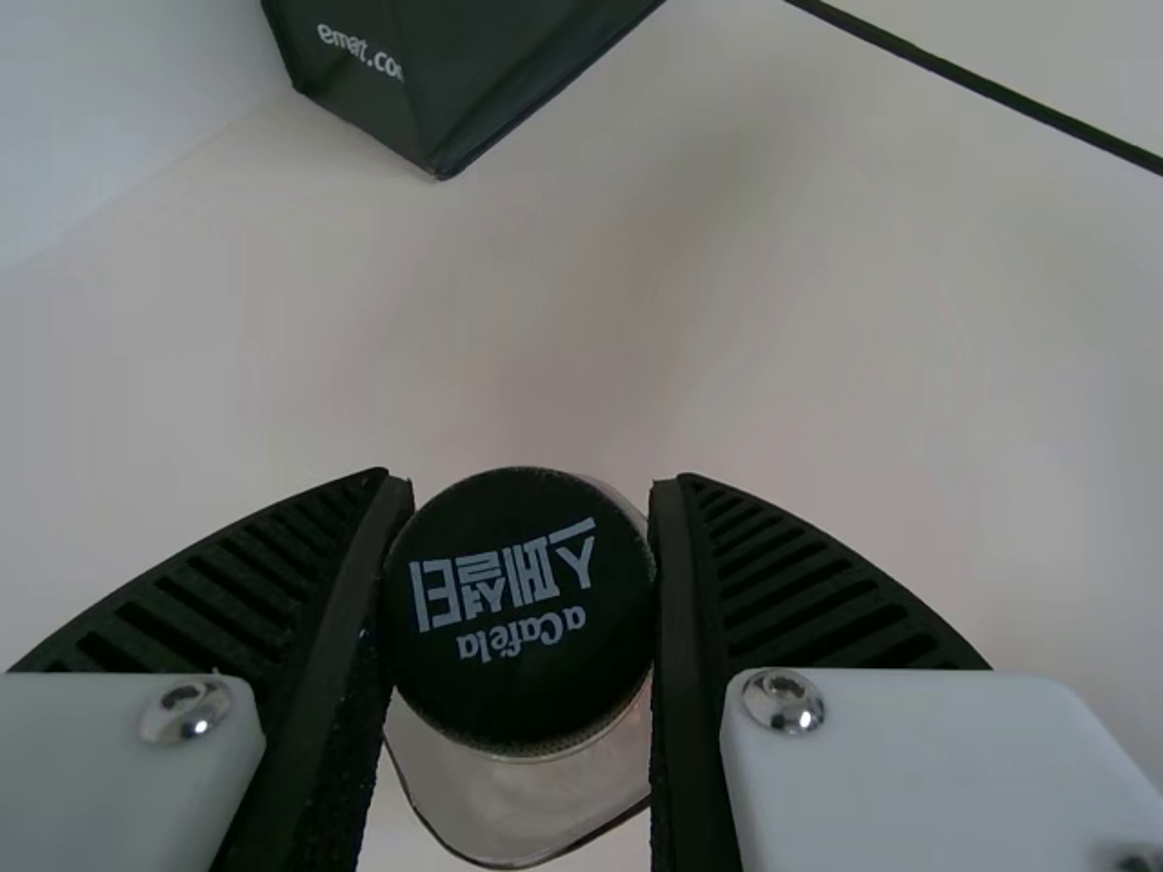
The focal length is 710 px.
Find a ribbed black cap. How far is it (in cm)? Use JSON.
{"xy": [518, 580], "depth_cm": 9.8}
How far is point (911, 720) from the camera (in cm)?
6.6
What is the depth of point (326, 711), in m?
0.075
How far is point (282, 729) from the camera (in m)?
0.073
